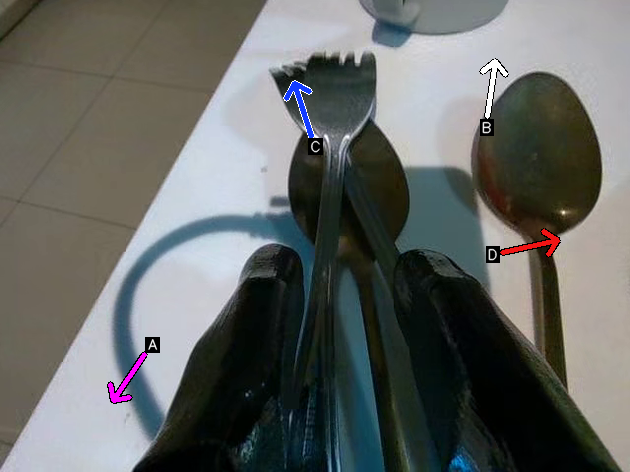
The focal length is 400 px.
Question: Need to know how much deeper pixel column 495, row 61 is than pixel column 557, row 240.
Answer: My estimate is 0.05 m.

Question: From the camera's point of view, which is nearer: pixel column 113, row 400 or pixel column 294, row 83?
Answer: Pixel column 113, row 400 is in front.

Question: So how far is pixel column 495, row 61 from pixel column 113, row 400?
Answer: 0.20 m

